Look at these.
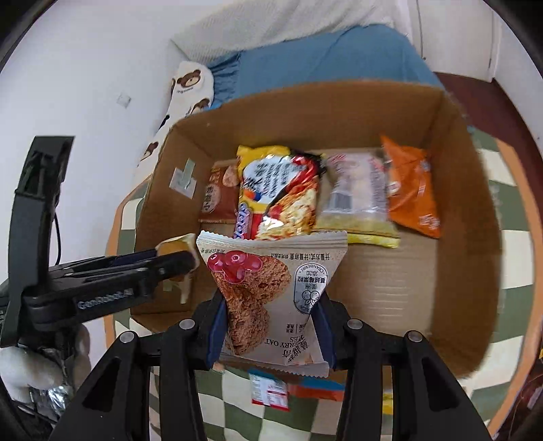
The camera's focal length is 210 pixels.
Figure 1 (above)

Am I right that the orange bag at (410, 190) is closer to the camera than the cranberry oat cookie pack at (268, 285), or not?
No

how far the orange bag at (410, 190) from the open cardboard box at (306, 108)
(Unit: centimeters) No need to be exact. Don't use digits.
Fourteen centimetres

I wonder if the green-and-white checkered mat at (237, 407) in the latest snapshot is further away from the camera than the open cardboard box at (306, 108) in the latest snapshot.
Yes

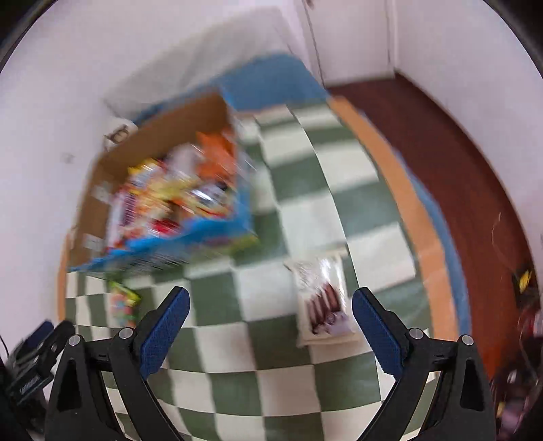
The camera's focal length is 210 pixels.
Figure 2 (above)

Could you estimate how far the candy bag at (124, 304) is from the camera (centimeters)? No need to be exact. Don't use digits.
Thirty centimetres

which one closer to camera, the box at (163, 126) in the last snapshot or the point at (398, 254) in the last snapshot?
The point at (398, 254) in the last snapshot

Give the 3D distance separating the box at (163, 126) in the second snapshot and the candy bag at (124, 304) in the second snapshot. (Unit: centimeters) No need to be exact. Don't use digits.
Thirty-three centimetres

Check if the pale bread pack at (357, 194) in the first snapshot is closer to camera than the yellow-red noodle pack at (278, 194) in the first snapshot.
Yes

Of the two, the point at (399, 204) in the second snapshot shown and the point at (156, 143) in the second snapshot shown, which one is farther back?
The point at (156, 143) in the second snapshot shown

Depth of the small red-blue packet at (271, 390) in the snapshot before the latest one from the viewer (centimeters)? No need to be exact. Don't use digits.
Twenty-three centimetres

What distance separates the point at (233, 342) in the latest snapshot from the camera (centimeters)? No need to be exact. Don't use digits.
Twenty-five centimetres

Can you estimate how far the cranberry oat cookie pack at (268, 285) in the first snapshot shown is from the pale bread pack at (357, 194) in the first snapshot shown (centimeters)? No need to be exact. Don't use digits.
Fourteen centimetres

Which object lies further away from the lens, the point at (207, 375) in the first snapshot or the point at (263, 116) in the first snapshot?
The point at (207, 375) in the first snapshot

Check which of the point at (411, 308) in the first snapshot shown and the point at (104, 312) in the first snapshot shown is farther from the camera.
The point at (411, 308) in the first snapshot shown

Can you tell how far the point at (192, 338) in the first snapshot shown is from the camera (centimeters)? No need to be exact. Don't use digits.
Seven centimetres

